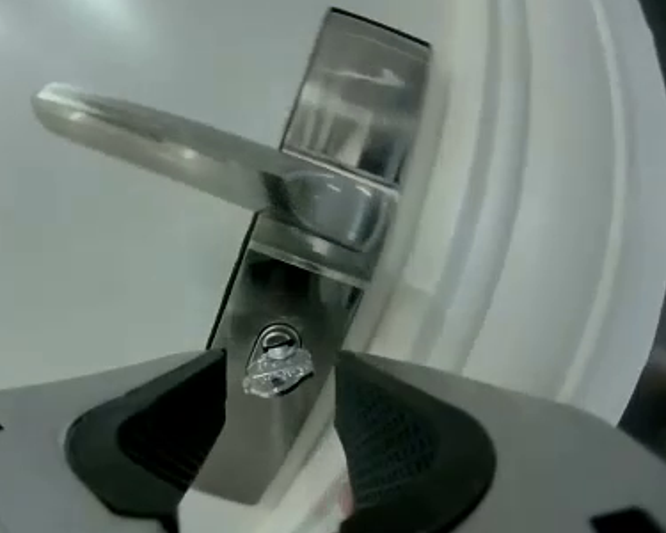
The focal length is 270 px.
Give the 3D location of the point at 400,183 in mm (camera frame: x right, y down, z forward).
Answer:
(37, -43, 142)

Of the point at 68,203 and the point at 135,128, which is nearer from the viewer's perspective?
the point at 135,128

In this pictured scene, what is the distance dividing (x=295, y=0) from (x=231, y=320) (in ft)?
0.649

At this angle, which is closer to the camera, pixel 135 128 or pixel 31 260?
pixel 135 128

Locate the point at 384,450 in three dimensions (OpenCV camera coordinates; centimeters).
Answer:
(2.0, 6.4, 8.9)

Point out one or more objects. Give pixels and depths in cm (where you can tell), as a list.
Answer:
- steel lock plate (313, 235)
- small silver key (277, 361): 13.6 cm
- lever handle (166, 141): 6.2 cm

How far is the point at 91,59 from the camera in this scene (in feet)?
0.321

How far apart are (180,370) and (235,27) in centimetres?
18.4

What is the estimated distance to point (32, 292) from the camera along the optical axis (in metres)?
0.113

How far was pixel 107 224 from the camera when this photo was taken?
0.120m

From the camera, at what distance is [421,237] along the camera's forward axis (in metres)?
0.142

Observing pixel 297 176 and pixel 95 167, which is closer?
pixel 297 176

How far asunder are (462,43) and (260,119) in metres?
0.138

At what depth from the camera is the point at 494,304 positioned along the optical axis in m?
0.126

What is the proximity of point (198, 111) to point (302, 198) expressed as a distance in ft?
0.346

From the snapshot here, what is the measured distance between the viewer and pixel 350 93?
12.9 centimetres

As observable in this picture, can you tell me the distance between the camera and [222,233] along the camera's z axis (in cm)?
13.3

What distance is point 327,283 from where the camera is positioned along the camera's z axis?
134mm
